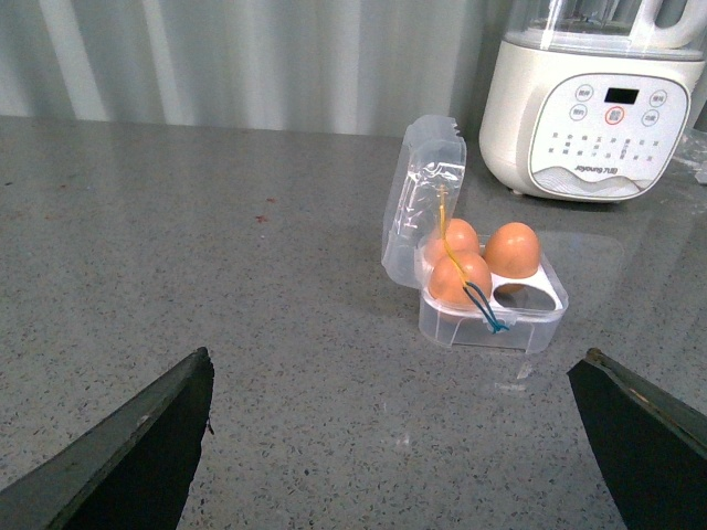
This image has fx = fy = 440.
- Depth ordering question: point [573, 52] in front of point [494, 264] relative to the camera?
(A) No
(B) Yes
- A
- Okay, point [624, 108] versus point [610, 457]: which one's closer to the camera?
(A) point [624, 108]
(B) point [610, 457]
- B
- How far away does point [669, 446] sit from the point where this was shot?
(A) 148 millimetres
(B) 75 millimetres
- B
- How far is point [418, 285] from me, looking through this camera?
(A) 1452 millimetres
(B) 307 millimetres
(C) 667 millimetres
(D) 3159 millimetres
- B
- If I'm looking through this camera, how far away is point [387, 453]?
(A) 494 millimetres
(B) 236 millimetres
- B
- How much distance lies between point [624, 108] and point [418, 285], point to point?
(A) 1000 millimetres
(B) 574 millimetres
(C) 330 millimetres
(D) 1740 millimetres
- C
